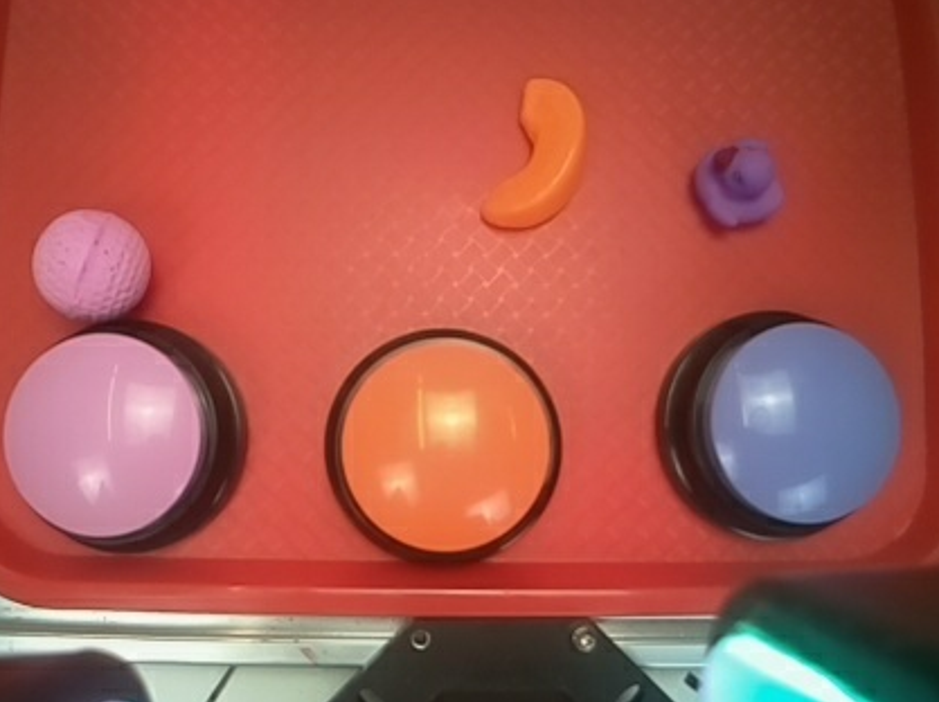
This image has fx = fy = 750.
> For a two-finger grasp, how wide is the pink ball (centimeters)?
Maybe 3.9 centimeters.
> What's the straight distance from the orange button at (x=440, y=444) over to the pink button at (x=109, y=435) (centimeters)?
Looks like 11.1 centimeters.
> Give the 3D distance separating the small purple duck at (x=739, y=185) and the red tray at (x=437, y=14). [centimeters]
About 13.8 centimeters.
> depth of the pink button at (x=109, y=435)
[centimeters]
About 24.7 centimeters from the camera.
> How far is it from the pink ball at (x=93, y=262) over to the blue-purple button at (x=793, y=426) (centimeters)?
Roughly 24.7 centimeters in a straight line.
